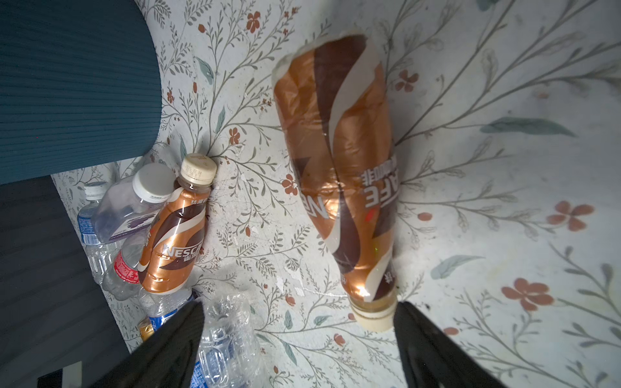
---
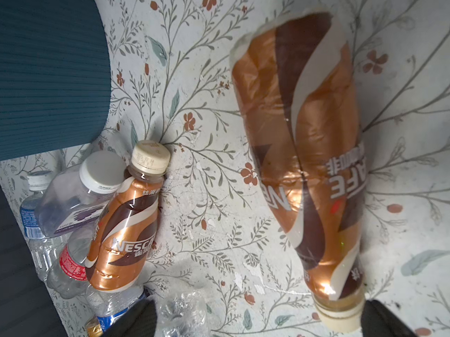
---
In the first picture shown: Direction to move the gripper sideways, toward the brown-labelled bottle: left.
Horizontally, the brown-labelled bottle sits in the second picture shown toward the left.
